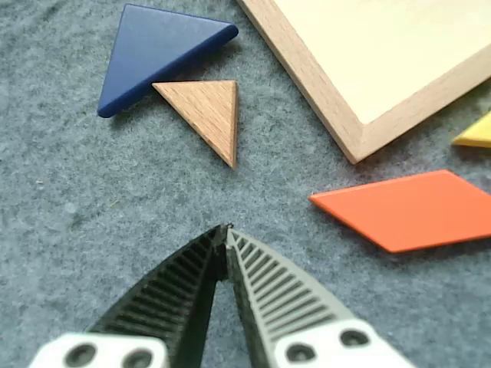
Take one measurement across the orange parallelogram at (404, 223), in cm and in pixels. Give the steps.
Actual size ≈ 2.5 cm
Opposite edges: (397, 178), (409, 250)
Size in pixels = sqrt((409 - 397)^2 + (250 - 178)^2) = 73 px
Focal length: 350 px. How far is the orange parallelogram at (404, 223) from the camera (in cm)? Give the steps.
Distance from the camera = focal length * actual size / size in pixels = 350 * 2.5 / 73 = 12.0 cm
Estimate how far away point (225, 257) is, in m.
0.120
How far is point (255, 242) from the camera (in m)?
0.116
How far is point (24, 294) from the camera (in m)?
0.147
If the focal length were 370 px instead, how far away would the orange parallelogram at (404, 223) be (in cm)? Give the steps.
Distance from the camera = focal length * actual size / size in pixels = 370 * 2.5 / 73 = 12.7 cm
